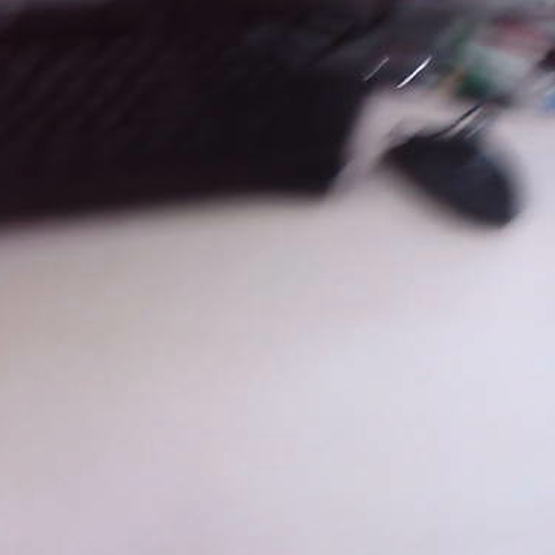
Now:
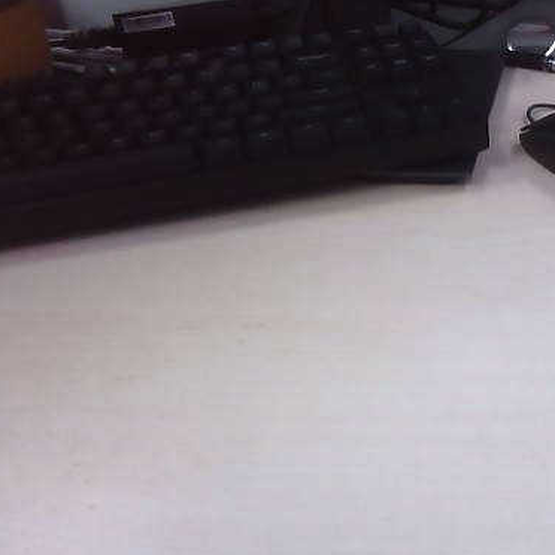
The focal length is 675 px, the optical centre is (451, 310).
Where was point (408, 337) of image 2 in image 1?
[261, 346]
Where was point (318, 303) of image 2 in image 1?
[168, 310]
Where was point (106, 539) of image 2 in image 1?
out of view
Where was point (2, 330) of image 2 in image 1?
out of view
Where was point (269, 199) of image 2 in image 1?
[119, 201]
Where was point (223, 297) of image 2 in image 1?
[63, 302]
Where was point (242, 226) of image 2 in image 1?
[88, 228]
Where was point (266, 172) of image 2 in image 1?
[116, 174]
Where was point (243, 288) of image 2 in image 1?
[87, 294]
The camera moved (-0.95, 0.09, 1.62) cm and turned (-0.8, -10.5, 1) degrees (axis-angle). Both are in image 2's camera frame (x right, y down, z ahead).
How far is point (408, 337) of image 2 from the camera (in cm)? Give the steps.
In image 1: (261, 346)
Lens distortion: small
Without the rotation = (261, 346) rotated by (0.8, 10.5, -1) degrees = (390, 338)
Disparity in x = 390 - 408 = -18 px
Pixels from centre = 390 - 451 = -61 px
Depth = (focal length * move right - pixels from centre * move ahead) / disparity = (675 * (-0.95) - (-61) * 1.62) / (-18) = (-641.25 - (-98.82)) / (-18) = -542.43 / (-18) = 30.1 cm
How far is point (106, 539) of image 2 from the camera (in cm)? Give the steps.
In image 1: out of view, so can't triangulate
Depth ≈ 23.3 cm
